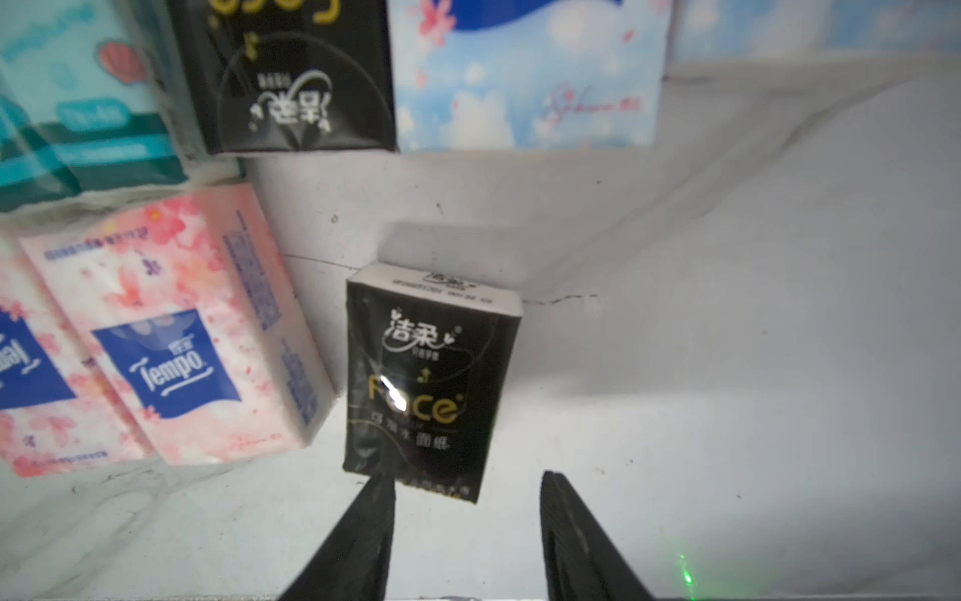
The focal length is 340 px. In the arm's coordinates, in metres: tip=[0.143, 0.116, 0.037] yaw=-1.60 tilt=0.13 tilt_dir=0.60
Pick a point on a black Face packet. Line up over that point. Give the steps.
Black Face packet: pixel (432, 326)
Going straight down, the gripper lands at: (472, 477)
Gap right in the image ≈ -0.010 m
Gap up in the image ≈ 0.046 m
Image right, in the arm's axes = (cos(yaw), sin(yaw)) = (cos(-1.60), sin(-1.60)) = (-0.029, -1.000)
Image up, in the arm's axes = (-sin(yaw), cos(yaw)) = (1.000, -0.029)
Move = gap right × image right + gap up × image up = -0.010 × (-0.029, -1.000) + 0.046 × (1.000, -0.029) = (0.046, 0.009) m
Target = tip + move = (0.143, 0.116) + (0.046, 0.009) = (0.189, 0.125) m
Length of the move = √(0.046² + 0.009²) = 0.047 m
Lined up already (within 0.02 m)? 0.047 ≥ 0.02, so no
